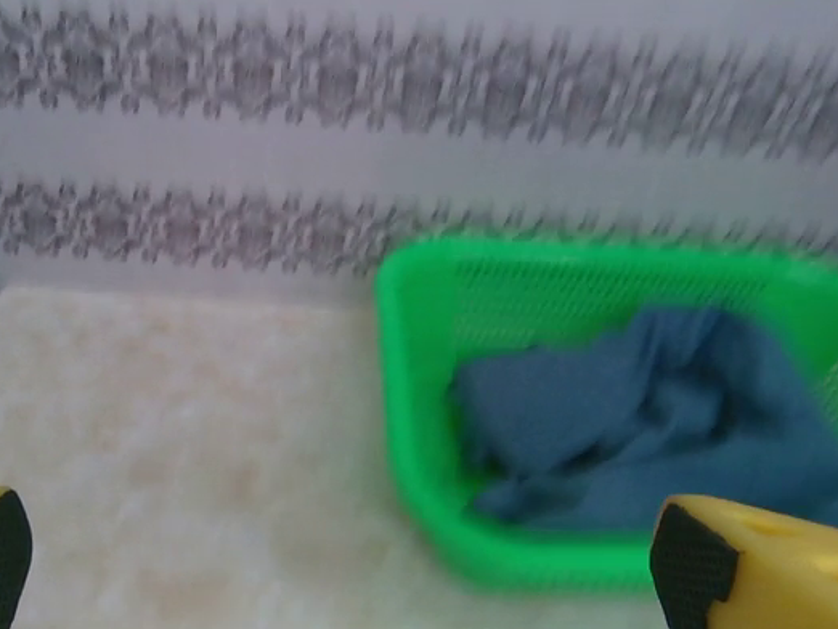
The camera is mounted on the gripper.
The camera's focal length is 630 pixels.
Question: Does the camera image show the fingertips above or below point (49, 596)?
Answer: The fingertips appear above point (49, 596) in the camera image.

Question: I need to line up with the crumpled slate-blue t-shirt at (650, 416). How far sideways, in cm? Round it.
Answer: Probably 20 cm to the right.

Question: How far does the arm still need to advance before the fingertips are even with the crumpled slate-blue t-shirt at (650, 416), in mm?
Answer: About 267 mm, forward only.

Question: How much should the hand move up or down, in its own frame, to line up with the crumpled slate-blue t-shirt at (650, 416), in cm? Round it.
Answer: You'd move 18 cm down.

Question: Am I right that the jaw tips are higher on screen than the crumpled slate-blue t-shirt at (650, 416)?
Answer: No.

